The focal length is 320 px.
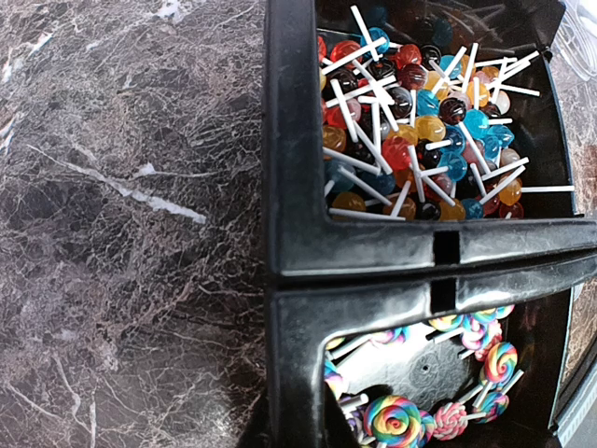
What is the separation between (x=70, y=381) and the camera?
132mm

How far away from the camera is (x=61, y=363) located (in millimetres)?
132

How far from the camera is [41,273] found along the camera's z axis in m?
0.134

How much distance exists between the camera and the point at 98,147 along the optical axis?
0.148 metres

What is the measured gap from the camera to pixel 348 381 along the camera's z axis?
13.3 cm

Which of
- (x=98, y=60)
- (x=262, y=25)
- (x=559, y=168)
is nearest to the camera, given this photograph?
(x=559, y=168)

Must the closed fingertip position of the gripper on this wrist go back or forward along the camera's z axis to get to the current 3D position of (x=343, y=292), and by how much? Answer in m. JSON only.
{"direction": "back", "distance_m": 0.038}

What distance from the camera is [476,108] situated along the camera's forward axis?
14.3 centimetres

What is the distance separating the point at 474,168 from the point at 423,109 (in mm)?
38

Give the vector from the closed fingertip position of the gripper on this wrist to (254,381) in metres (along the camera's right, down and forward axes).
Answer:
(-0.022, 0.031, 0.068)

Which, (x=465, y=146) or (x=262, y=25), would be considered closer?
(x=465, y=146)

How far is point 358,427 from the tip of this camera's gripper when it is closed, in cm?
5.8

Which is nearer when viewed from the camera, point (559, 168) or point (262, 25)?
point (559, 168)

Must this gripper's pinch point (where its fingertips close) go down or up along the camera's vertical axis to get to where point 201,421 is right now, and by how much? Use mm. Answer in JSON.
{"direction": "down", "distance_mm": 55}

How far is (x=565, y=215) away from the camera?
128 mm

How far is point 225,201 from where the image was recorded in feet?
0.541

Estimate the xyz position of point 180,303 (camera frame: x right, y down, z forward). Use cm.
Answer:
(-5.6, 4.0, 15.4)

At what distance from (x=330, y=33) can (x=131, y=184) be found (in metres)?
0.127

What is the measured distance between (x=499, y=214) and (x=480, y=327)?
2.34 inches

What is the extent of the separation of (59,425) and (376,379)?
18.0 centimetres

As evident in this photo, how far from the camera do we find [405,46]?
13.8 centimetres

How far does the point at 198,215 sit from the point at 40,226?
0.297 ft

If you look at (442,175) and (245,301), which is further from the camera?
(245,301)

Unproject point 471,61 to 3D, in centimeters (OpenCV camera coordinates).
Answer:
(10.2, -9.2, 14.4)

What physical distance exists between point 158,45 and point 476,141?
0.187 m

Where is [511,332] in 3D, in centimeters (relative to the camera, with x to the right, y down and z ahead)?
(13.2, 6.4, 15.2)

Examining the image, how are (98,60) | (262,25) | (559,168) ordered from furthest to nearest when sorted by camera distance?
(262,25) > (98,60) > (559,168)
